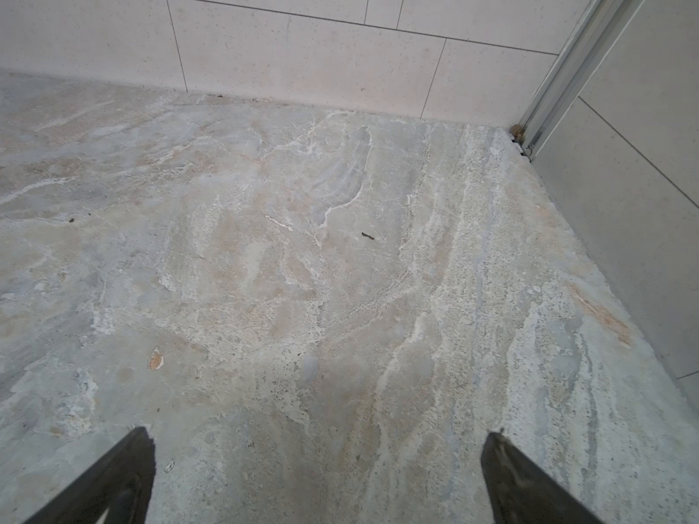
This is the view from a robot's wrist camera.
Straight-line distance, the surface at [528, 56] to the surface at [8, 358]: 54.8 centimeters.
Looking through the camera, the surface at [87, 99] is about 30.6 centimeters away.
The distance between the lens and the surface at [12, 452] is 12.6 centimeters.
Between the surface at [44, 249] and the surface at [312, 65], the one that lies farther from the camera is the surface at [312, 65].
